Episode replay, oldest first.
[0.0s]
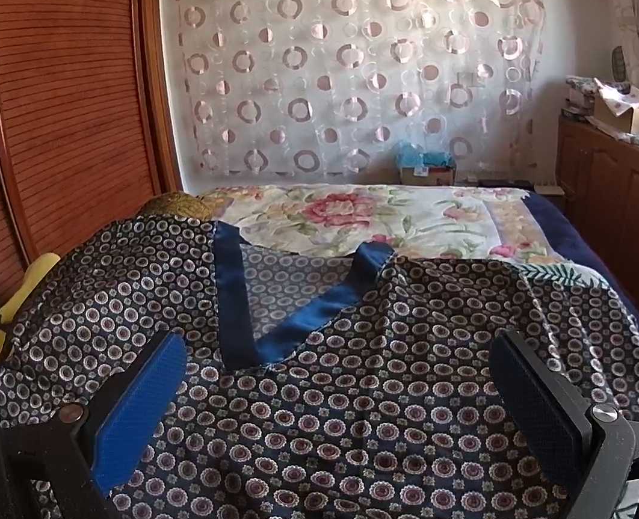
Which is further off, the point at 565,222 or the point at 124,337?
the point at 565,222
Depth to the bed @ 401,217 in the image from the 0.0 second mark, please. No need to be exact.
around 1.2 metres
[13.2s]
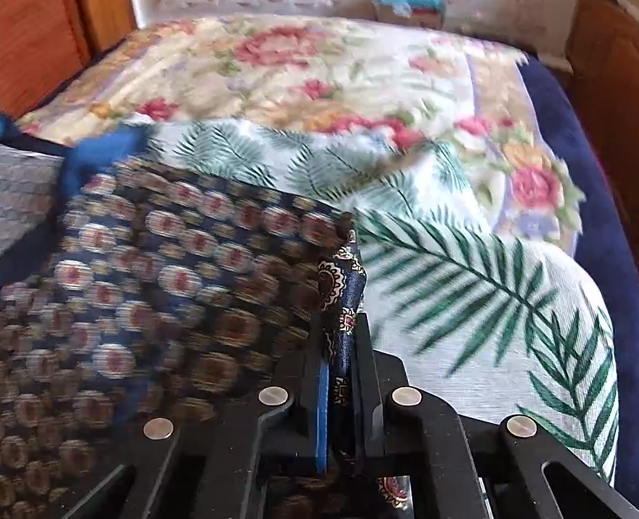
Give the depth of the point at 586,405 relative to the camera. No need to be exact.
around 0.1 metres
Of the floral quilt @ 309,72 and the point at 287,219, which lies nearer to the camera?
the point at 287,219
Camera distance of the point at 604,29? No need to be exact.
around 1.0 metres
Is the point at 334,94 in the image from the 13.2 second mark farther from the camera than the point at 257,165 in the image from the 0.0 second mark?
no
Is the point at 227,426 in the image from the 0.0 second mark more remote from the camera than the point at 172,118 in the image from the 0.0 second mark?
no
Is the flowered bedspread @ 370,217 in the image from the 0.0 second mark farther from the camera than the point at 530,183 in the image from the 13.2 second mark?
yes
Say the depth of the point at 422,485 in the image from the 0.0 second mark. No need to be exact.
around 0.2 metres
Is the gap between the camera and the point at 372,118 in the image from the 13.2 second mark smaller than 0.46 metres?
no
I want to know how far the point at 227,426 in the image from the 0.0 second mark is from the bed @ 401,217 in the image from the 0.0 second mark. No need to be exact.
around 1.1 metres
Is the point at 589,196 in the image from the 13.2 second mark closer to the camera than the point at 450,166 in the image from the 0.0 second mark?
yes
